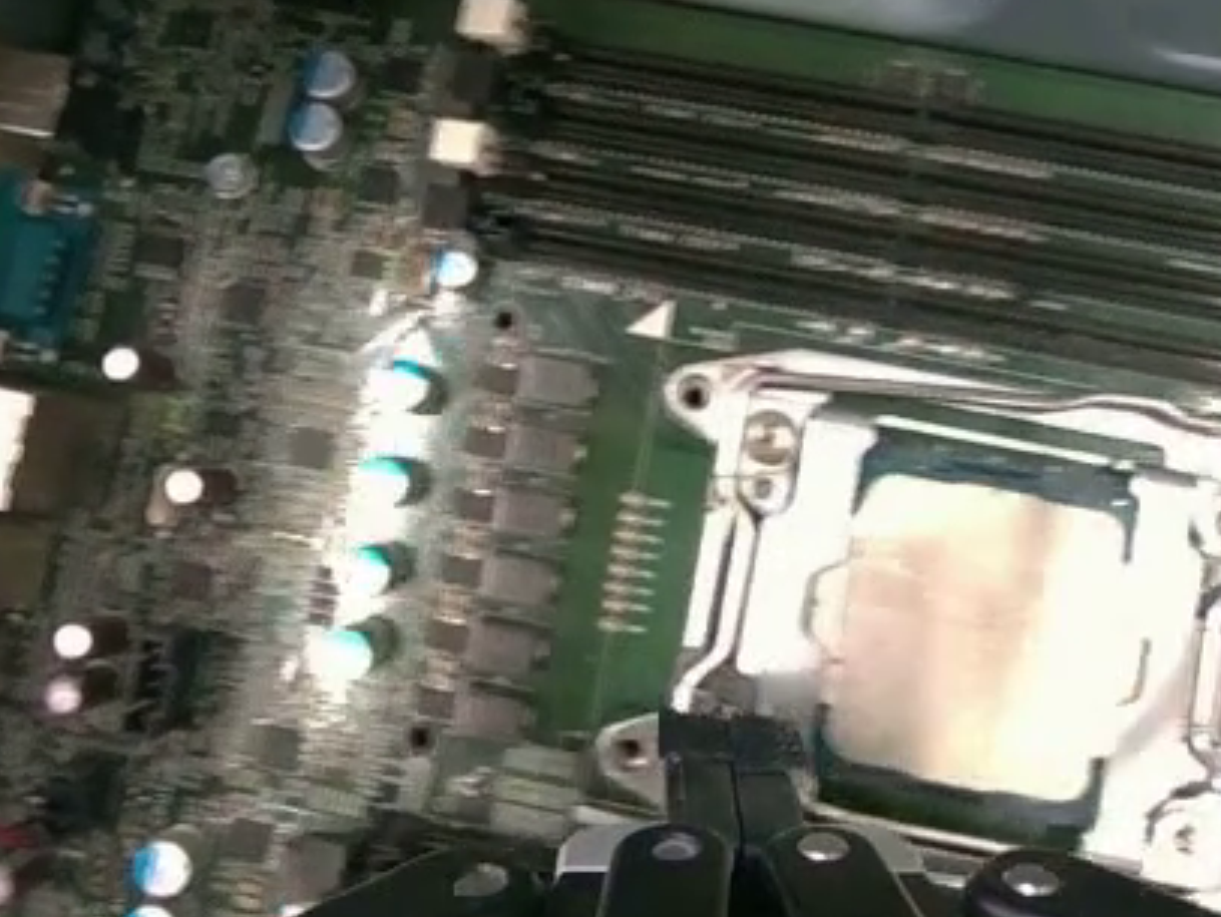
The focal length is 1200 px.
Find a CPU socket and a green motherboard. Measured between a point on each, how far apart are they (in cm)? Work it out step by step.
CPU socket: at (990, 587), depth ≈ 17.8 cm
Green motherboard: at (440, 581), depth ≈ 18.9 cm
Offset in the image plane ≈ 8.4 cm
Depth offset = 18.9 - 17.8 = 1.1 cm
Total distance = sqrt(offset in the image plane^2 + depth offset^2) = sqrt(8.4^2 + 1.1^2) = 8.5 cm
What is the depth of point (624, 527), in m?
0.188
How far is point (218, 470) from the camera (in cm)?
18.7
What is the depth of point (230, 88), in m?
0.202
